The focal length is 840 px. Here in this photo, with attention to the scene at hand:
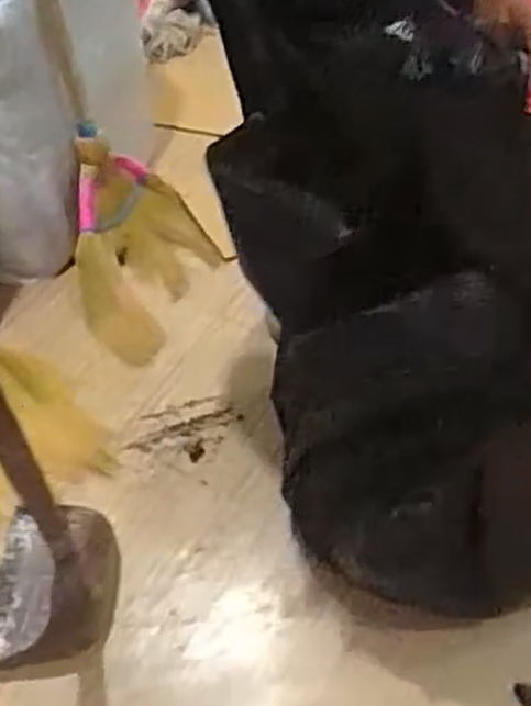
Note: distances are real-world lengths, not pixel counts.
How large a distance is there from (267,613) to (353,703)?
0.580 ft

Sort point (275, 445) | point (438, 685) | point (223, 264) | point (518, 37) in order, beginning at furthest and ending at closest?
point (223, 264) → point (275, 445) → point (438, 685) → point (518, 37)

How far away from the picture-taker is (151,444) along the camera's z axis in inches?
59.15

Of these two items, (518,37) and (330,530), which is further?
(330,530)

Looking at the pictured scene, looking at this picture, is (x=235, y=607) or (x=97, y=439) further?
(x=97, y=439)

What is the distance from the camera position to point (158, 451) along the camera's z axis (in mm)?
1494

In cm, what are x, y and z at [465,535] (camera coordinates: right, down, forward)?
(29.0, 26.2, 121.1)

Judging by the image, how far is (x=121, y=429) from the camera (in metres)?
1.532

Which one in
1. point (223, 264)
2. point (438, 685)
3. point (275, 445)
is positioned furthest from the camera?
point (223, 264)

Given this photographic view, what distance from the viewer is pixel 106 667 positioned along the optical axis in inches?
50.56

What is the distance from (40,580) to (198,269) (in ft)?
2.190

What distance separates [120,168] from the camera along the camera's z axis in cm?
164.8

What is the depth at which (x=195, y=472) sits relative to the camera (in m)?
1.461

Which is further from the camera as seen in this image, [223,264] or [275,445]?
[223,264]

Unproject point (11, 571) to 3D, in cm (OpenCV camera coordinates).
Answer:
(-38.9, 33.7, 138.9)

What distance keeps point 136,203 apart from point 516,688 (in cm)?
110.8

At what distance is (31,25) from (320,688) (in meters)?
1.175

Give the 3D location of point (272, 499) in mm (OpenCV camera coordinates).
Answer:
(14, 236, 1398)

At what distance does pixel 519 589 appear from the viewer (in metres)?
1.197

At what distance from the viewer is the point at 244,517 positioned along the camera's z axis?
1399mm

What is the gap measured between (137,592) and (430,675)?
0.455 meters

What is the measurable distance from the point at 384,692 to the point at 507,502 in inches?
12.54

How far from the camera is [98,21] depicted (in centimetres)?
159.5
